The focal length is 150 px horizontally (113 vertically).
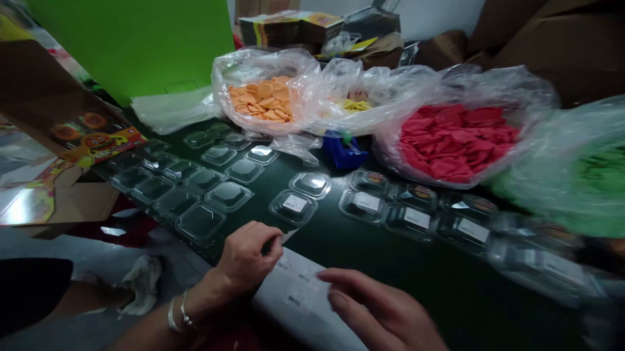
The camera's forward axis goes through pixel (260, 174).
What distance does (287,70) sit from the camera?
1.968 feet

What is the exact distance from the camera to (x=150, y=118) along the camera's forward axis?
567 millimetres

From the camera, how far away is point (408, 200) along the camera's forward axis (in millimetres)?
334

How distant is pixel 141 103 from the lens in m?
0.61

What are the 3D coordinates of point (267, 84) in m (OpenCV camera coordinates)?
(0.023, -0.410, 0.521)

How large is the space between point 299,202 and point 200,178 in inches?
10.06

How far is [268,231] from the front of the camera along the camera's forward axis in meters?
0.21

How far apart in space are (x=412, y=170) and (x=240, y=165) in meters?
0.41

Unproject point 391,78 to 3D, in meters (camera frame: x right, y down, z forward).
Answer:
(0.331, -0.324, 0.385)

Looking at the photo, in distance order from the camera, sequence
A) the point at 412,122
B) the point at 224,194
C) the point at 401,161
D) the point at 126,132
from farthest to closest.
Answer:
the point at 126,132 > the point at 412,122 > the point at 401,161 > the point at 224,194

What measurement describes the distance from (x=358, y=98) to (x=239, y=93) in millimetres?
417

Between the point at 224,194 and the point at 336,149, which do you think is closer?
the point at 224,194

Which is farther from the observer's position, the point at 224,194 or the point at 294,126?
the point at 294,126

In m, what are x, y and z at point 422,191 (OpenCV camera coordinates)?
(0.347, 0.046, 0.326)

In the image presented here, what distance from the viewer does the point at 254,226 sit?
0.746 feet

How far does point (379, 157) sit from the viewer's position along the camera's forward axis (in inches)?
16.44

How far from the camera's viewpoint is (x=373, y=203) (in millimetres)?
307

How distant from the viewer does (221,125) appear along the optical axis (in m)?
0.52

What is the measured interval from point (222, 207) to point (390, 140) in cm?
45.5

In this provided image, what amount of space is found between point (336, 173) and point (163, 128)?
602 mm

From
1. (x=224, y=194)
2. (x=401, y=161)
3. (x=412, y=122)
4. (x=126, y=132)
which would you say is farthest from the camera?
(x=126, y=132)

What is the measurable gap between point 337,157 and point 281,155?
0.15 metres
